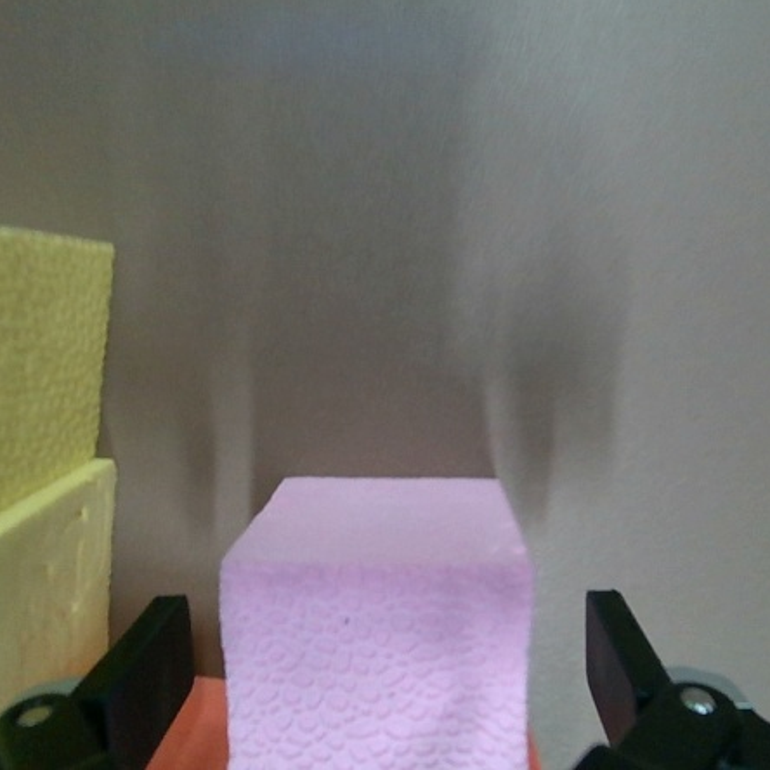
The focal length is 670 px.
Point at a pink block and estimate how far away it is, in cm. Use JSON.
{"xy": [378, 633], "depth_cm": 12.9}
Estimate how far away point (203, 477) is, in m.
0.19
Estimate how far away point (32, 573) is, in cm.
14.6
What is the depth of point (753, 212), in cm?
18.7
